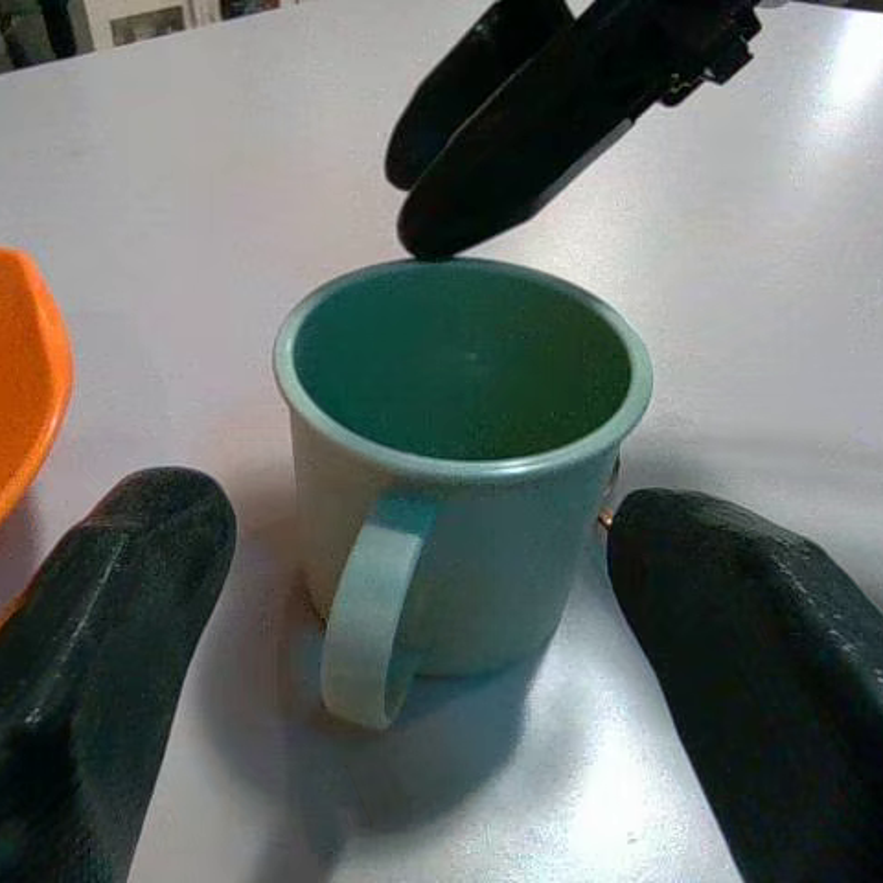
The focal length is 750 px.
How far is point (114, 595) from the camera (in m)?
0.068
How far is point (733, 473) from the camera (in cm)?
24.6
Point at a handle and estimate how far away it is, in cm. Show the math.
Pixel: (365, 626)
Opposite edges: (352, 721), (393, 499)
Size in the image = √((393 - 352)² + (721 - 499)²) = 226 px
Physical size ≈ 4.5 cm
Distance = focal length × physical size / size in the image = 750 × 4.5 / 226 = 14.9 cm
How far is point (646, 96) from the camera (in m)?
0.161
